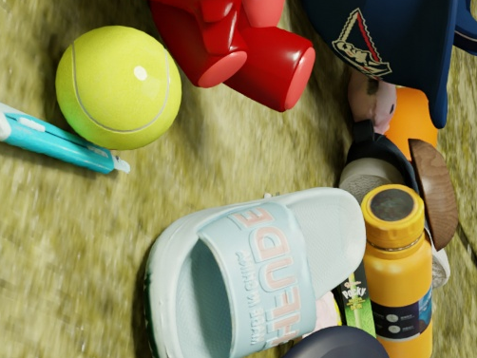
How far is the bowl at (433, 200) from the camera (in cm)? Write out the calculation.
Opposite edges: (418, 139), (445, 247)
Actual size across the view ≈ 11.2 cm
Size in pixels = √((445 - 418)² + (247 - 139)²) = 111 px
Focal length ≈ 870 px
Distance = focal length × actual size / size in pixels = 870 × 11.2 / 111 = 87.8 cm
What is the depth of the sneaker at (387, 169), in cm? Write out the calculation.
Opposite edges: (355, 123), (443, 284)
Actual size across the view ≈ 20.5 cm
Size in pixels = √((443 - 355)² + (284 - 123)²) = 183 px
Distance = focal length × actual size / size in pixels = 870 × 20.5 / 183 = 97.5 cm
